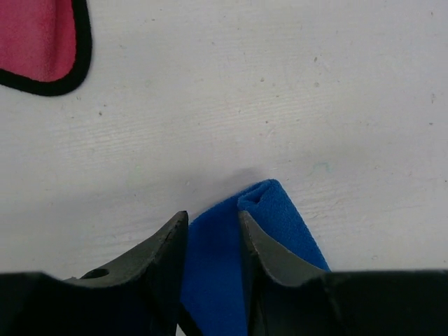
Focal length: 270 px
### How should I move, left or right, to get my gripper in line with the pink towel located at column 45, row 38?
For alignment with the pink towel located at column 45, row 38, the direction of travel is left.

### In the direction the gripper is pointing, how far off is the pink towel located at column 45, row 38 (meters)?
Along the gripper's pointing direction, the pink towel located at column 45, row 38 lies ahead of the fingertips by 0.106 meters.

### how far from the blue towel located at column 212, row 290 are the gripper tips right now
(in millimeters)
The blue towel located at column 212, row 290 is located 77 millimeters from the end effector's fingertips.

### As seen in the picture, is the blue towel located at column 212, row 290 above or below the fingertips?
The blue towel located at column 212, row 290 appears below the fingertips in the picture.

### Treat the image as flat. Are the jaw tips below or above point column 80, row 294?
The jaw tips appear above point column 80, row 294 in the image.

